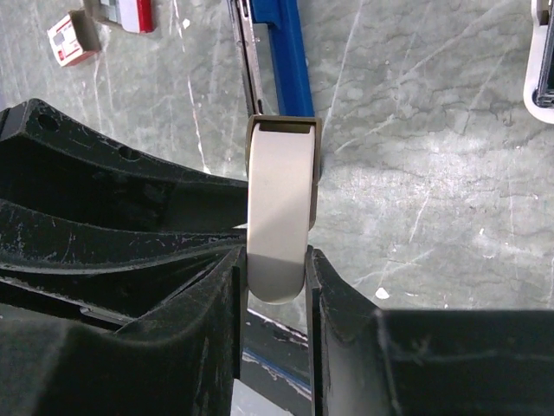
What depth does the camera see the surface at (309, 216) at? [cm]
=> Maybe 13.5 cm.
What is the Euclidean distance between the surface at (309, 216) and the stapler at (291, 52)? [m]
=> Roughly 0.130 m.
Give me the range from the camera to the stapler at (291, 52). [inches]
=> Approximately 8.8 in.
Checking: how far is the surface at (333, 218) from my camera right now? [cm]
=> Somewhere near 26.0 cm.
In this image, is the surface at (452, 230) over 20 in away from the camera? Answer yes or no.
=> No.
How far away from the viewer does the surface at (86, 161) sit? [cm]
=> About 15.8 cm.
